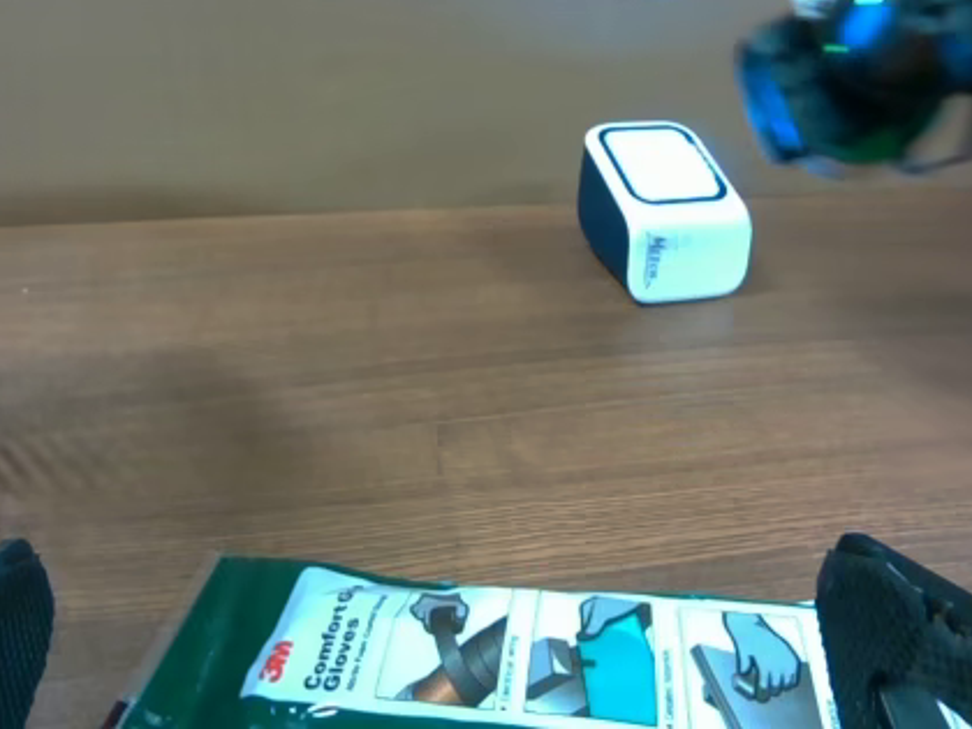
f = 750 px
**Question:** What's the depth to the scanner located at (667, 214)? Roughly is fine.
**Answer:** 19 inches.

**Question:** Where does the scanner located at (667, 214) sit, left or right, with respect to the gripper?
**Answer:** Right.

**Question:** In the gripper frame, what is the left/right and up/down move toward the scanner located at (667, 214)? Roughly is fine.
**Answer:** 6 inches right, then 3 inches down.

